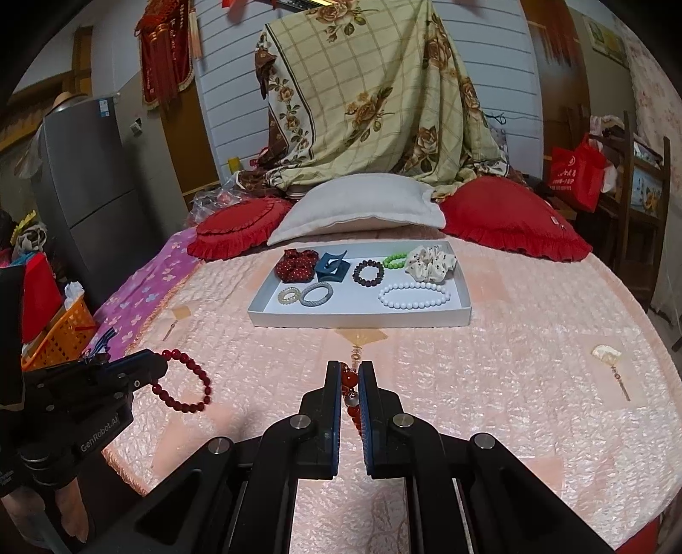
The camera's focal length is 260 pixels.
From the camera's viewpoint, the farther of the spot at pixel x=479, y=265 and the spot at pixel x=321, y=196 is the spot at pixel x=321, y=196.
Checking the spot at pixel x=254, y=264 against the spot at pixel x=329, y=262, the one with less depth is the spot at pixel x=329, y=262.
The segment joining the spot at pixel x=329, y=262 and the spot at pixel x=321, y=196 has a length of 22.3 cm.
The camera is separated from the spot at pixel x=333, y=215 by 58.4 cm.
The distance from the camera to the spot at pixel x=148, y=352 is 16.3 cm.
The Euclidean distance from the spot at pixel x=254, y=264 to the spot at pixel x=200, y=240 measures 28.5 cm.
From the spot at pixel x=479, y=265 to the spot at pixel x=148, y=352 it is 51.2 cm.
